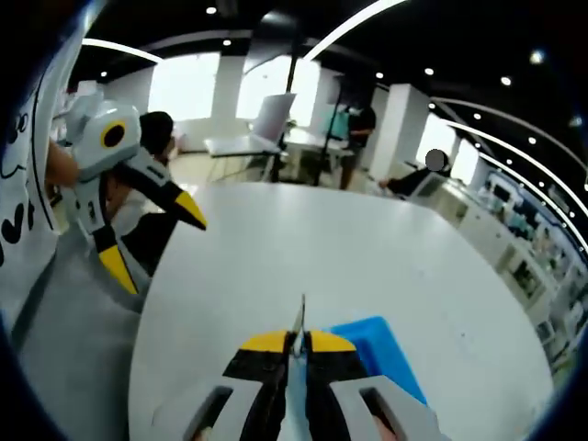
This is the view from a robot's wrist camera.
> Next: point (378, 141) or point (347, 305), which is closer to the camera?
point (347, 305)
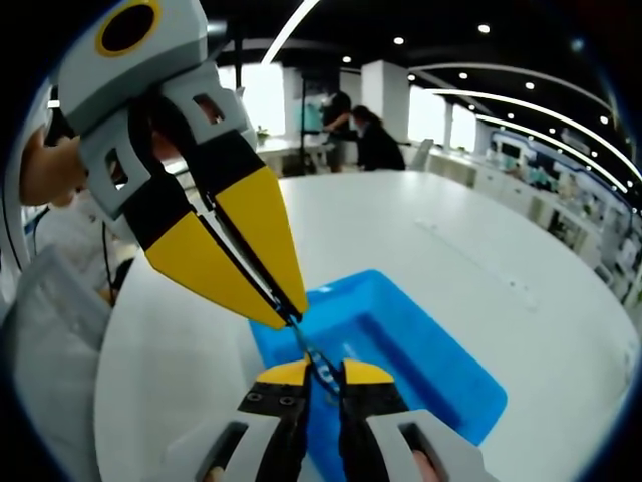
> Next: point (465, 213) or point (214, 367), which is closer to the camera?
point (214, 367)
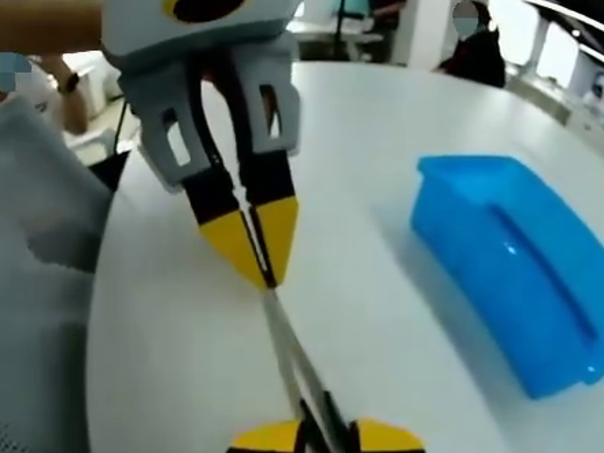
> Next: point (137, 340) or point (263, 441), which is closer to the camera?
point (263, 441)
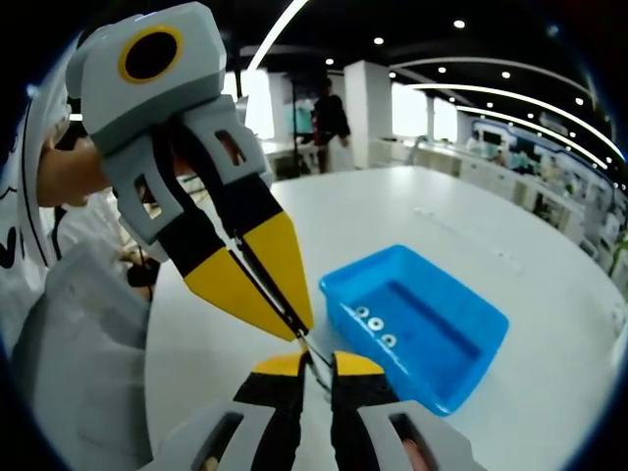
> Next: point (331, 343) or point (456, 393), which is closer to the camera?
point (456, 393)
